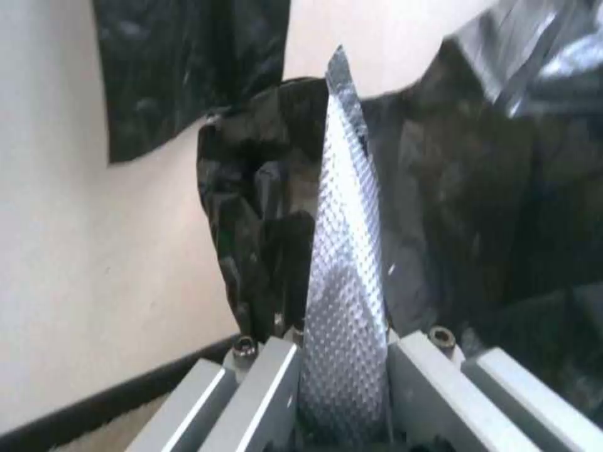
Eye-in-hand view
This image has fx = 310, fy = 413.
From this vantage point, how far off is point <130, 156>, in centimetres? It's about 37.1 centimetres away.
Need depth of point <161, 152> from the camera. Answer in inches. Depth: 16.2 inches.
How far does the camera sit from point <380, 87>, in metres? About 0.614 metres from the camera.
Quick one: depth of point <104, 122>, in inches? It's 14.0 inches away.
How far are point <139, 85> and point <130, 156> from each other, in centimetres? roughly 7.4 centimetres
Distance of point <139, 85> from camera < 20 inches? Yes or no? Yes.
